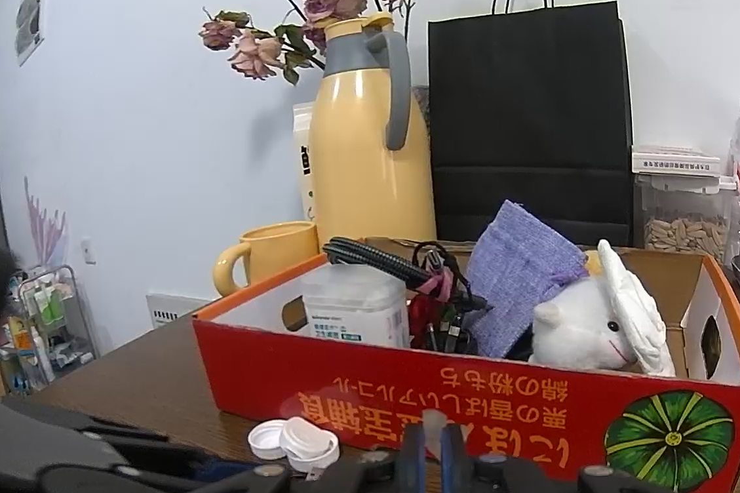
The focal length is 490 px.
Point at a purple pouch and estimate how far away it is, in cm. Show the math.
Pixel: (522, 262)
Opposite edges: (474, 336), (552, 229)
Size in the image = sqrt((552 - 474)**2 + (336 - 229)**2) = 132 px
Real size ~ 8.8 cm
Distance from the camera = focal length * real size / size in the image = 490 * 8.8 / 132 = 32.7 cm
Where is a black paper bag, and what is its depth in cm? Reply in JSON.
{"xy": [529, 93], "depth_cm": 52.9}
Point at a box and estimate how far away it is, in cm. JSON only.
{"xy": [682, 434], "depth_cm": 18.7}
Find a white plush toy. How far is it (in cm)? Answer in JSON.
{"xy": [602, 324], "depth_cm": 25.2}
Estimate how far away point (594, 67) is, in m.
0.47
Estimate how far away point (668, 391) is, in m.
0.18
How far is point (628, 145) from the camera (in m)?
0.49
